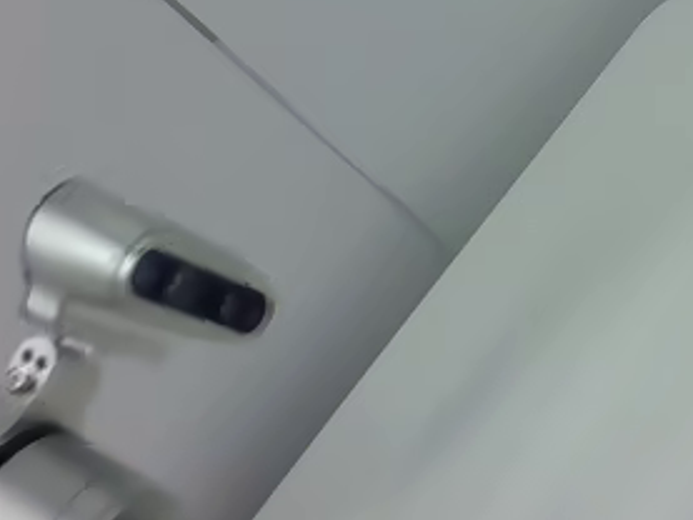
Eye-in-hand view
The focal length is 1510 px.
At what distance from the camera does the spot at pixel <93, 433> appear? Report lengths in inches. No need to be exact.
Roughly 36 inches.
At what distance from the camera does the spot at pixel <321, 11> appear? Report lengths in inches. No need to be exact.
Roughly 35 inches.
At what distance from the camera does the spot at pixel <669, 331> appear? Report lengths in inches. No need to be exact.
Roughly 25 inches.
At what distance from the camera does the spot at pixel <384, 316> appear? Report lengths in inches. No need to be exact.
Roughly 37 inches.
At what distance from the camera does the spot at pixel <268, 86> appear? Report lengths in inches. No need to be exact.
Roughly 35 inches.
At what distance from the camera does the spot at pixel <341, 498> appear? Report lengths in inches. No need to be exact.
Roughly 31 inches.
